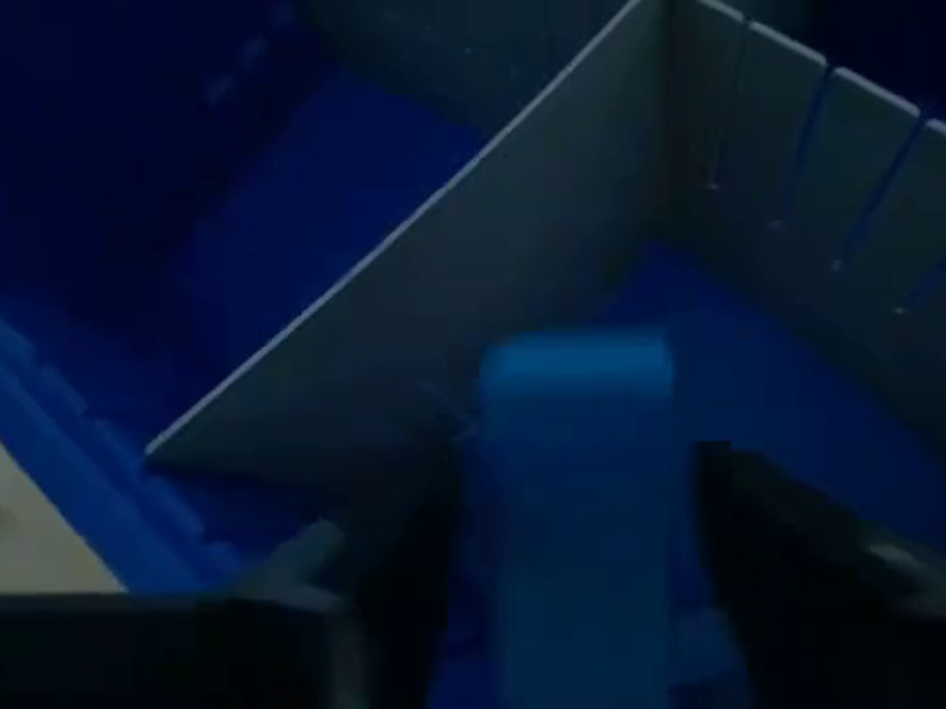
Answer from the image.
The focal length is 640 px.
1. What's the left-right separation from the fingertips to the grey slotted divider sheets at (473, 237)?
2.6 cm left
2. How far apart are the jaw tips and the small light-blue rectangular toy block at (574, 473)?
0.6 cm
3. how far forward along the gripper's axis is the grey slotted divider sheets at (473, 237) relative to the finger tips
13.8 cm
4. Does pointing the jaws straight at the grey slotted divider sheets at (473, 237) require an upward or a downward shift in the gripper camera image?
up
